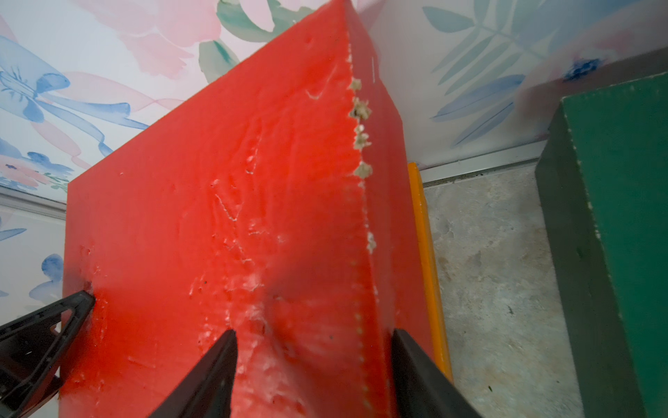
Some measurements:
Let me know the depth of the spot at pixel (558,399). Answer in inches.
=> approximately 8.9 inches
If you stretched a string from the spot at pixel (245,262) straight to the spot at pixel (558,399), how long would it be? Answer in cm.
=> approximately 32.3 centimeters
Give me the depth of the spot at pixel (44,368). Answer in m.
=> approximately 0.193 meters
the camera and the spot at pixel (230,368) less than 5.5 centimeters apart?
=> no
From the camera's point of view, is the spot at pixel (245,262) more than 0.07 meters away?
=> yes
